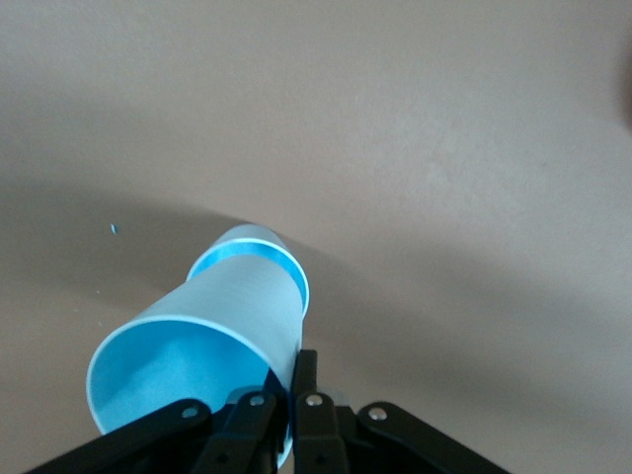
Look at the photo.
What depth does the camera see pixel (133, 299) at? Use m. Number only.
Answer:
0.310
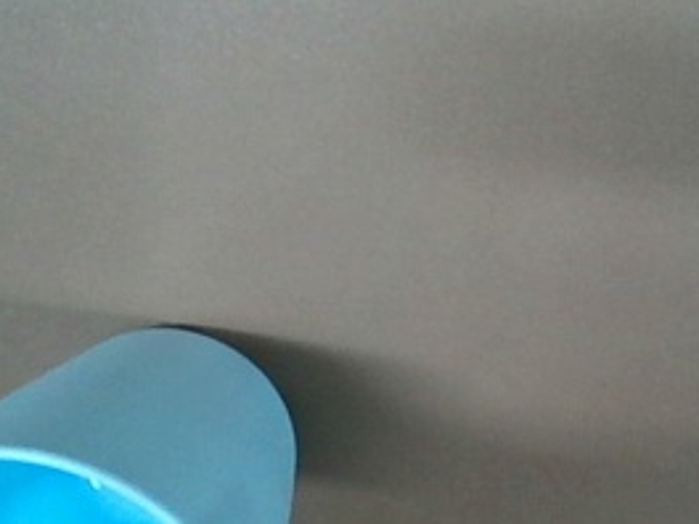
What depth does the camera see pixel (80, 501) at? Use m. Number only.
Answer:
0.249
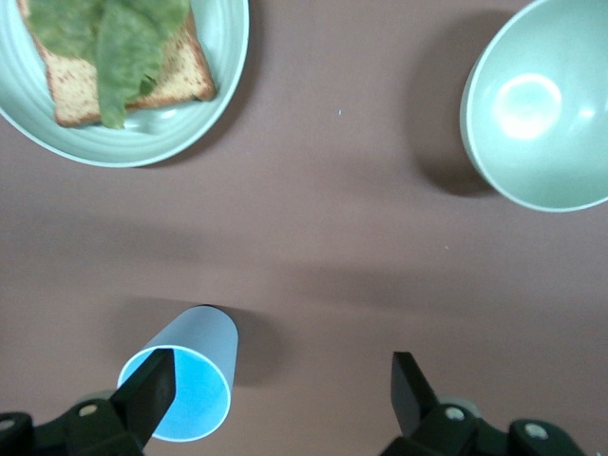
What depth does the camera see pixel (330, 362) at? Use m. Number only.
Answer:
0.336
